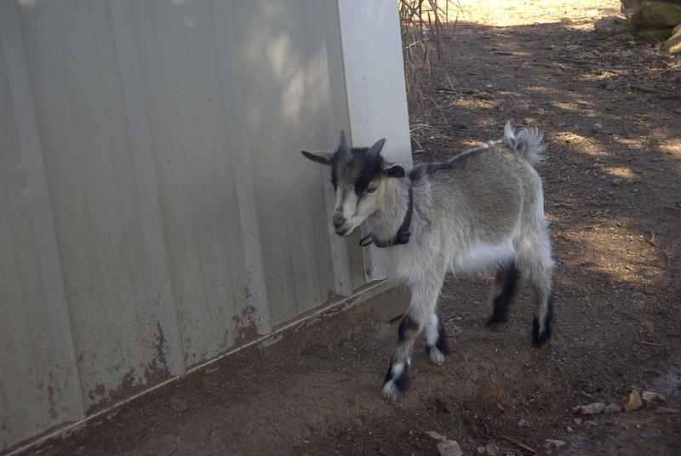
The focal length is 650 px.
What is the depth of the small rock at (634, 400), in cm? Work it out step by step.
Opposite edges: (633, 389), (633, 410)
Real size ~ 10.6 cm
Size in pixels = 410 - 389 = 21 px
Distance = focal length * real size / size in pixels = 650 * 10.6 / 21 = 328.1 cm
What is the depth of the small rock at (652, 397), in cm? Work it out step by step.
Opposite edges: (641, 396), (666, 399)
Real size ~ 13.0 cm
Size in pixels = sqrt((666 - 641)**2 + (399 - 396)**2) = 25 px
Distance = focal length * real size / size in pixels = 650 * 13.0 / 25 = 338.0 cm
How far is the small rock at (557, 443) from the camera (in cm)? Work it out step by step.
Opposite edges: (545, 440), (565, 444)
Real size ~ 10.3 cm
Size in pixels = sqrt((565 - 545)**2 + (444 - 440)**2) = 20 px
Distance = focal length * real size / size in pixels = 650 * 10.3 / 20 = 334.8 cm
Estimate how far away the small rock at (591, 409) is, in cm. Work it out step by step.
Opposite edges: (572, 411), (604, 407)
Real size ~ 17.2 cm
Size in pixels = sqrt((604 - 572)**2 + (411 - 407)**2) = 32 px
Distance = focal length * real size / size in pixels = 650 * 17.2 / 32 = 349.4 cm
